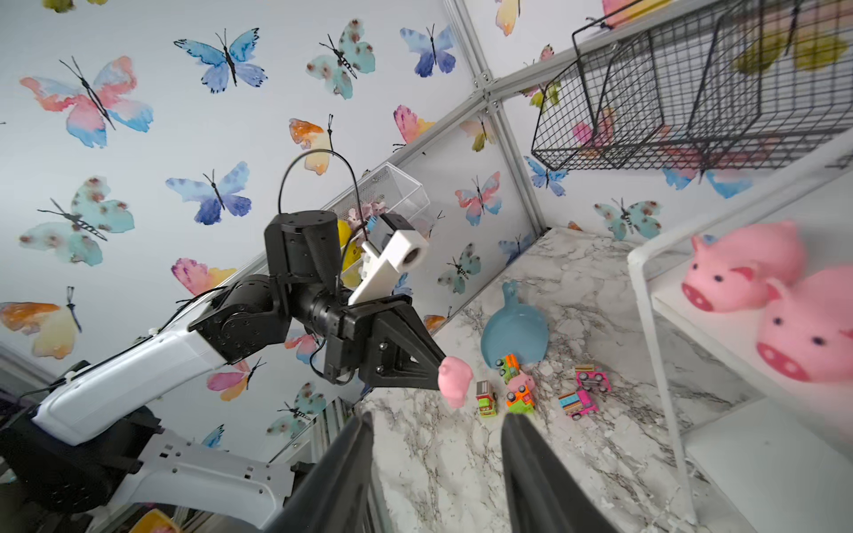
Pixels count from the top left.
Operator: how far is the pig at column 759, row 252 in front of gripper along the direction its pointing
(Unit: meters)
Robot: 0.061 meters.
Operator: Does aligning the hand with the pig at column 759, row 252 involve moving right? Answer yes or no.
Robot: Yes.
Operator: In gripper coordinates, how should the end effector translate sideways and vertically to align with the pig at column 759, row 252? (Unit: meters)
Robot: Right: 0.149 meters, up: 0.032 meters.
